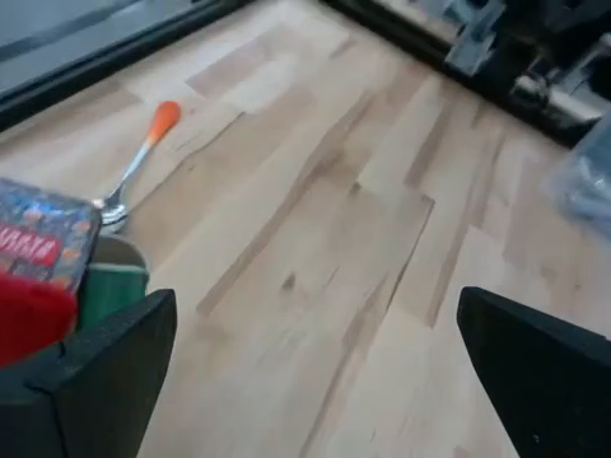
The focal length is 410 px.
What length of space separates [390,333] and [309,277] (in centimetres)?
8.2

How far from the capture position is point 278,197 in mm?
400

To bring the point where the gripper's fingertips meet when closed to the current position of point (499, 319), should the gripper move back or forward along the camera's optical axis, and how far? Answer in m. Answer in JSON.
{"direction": "back", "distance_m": 0.019}

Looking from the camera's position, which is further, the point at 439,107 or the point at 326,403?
the point at 439,107

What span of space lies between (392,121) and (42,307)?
0.484m

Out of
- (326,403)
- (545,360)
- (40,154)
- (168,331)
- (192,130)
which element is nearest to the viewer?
(545,360)

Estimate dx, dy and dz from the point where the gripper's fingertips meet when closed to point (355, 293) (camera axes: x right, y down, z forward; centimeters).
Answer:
(4.0, 3.6, 25.5)

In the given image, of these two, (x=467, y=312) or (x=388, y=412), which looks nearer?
(x=467, y=312)

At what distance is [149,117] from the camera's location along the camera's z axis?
1.330 feet

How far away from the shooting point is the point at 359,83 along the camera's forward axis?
576mm

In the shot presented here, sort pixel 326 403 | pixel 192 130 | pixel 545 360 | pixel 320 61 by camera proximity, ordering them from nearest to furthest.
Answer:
pixel 545 360 → pixel 326 403 → pixel 192 130 → pixel 320 61

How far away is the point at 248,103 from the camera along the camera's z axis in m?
0.471

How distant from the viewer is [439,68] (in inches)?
26.64

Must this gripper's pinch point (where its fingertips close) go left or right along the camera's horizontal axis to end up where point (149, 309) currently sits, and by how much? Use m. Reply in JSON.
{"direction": "left", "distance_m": 0.038}

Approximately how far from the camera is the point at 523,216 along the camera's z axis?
1.705 feet

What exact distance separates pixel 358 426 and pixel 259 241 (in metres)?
0.167

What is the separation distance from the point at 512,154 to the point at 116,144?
521 mm

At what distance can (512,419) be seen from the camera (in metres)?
0.088

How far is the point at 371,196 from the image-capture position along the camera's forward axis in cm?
44.7

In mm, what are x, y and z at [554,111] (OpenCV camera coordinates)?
(399, -190, 684)

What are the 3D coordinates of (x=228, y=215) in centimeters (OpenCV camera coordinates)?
(-7.0, -1.2, 36.7)

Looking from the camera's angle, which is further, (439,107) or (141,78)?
(439,107)

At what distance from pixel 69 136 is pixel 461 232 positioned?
40.5cm

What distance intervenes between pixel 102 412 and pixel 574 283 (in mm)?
525

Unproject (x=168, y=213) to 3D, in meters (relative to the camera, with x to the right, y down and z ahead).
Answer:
(-0.117, -0.014, 0.347)

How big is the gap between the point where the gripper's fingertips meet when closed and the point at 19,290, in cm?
11.5

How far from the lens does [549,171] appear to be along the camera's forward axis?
1.988 ft
